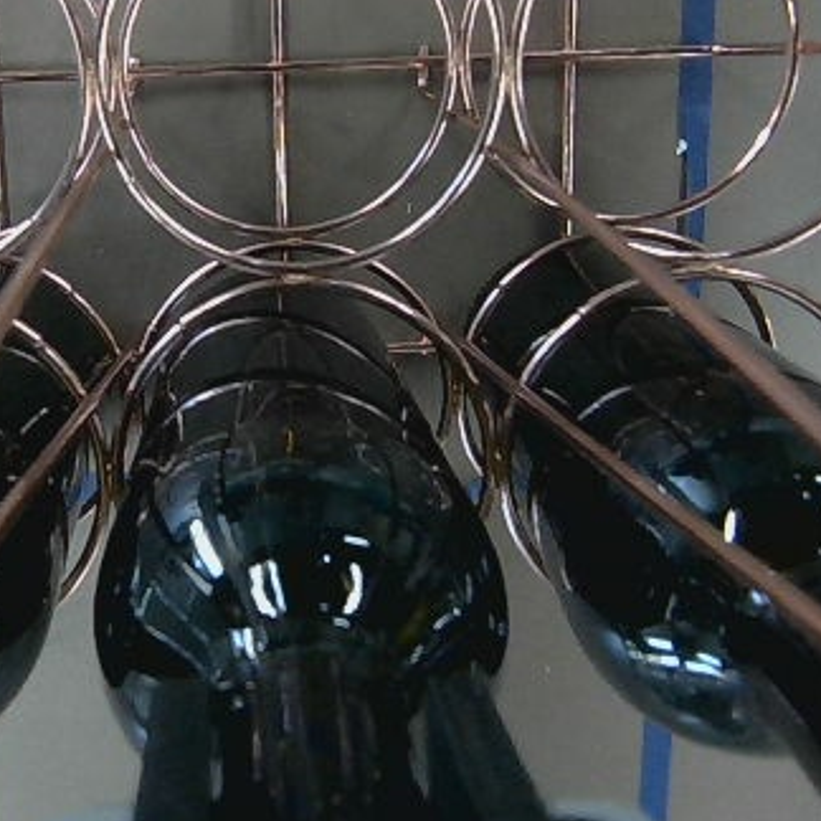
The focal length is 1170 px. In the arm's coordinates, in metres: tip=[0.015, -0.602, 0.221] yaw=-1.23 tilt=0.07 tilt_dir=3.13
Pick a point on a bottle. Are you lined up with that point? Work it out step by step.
Bottle: at (690, 647)
Going straight down, the gripper lands at: (286, 392)
Error right in the image ≈ 0.068 m
Error up in the image ≈ -0.008 m
Image right, in the arm's axes = (cos(yaw), sin(yaw)) = (cos(-1.23), sin(-1.23)) = (0.334, -0.942)
Image up, in the arm's axes = (-sin(yaw), cos(yaw)) = (0.942, 0.334)
Move = error right × image right + error up × image up = 0.068 × (0.334, -0.942) + (-0.008) × (0.942, 0.334) = (0.015, -0.067) m
Target = tip + move = (0.015, -0.602) + (0.015, -0.067) = (0.030, -0.669) m
Distance to move = √(0.015² + (-0.067)²) = 0.069 m
Lined up (within 0.02 m)? 0.069 ≥ 0.02, so no
